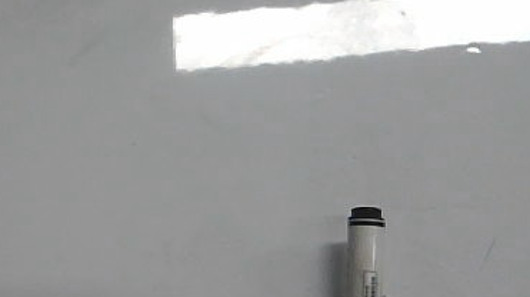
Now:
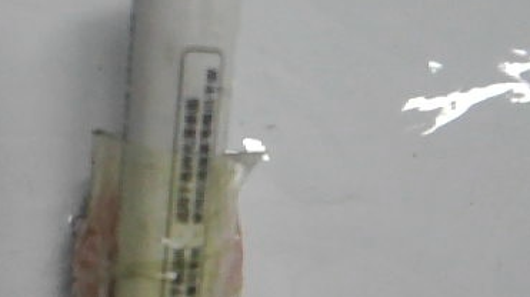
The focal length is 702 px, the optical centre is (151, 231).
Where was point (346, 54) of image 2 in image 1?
out of view
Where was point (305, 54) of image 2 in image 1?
out of view
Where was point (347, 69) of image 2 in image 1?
out of view
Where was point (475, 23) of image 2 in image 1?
out of view
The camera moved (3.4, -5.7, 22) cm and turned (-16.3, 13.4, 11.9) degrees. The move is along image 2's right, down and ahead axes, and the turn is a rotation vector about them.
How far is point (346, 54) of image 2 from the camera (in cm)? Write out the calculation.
Match in image 1: out of view, so can't triangulate
Estimated depth ≈ 13.2 cm
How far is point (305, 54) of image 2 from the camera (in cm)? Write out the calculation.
Match in image 1: out of view, so can't triangulate
Estimated depth ≈ 13.0 cm
